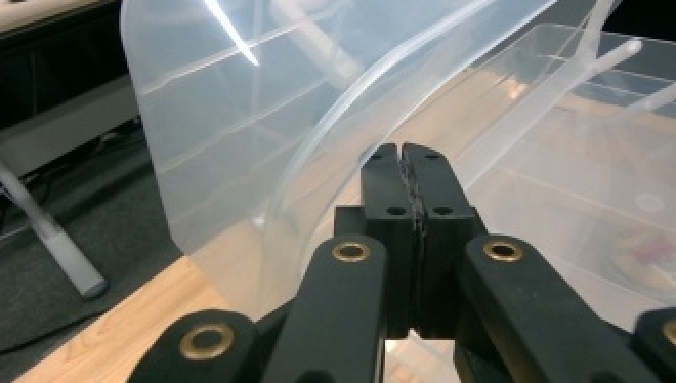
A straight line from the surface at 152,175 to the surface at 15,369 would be 0.80 m long.
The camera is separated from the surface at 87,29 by 0.98 m.
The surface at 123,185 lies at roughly 1.77 m from the camera.
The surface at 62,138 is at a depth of 1.51 m.
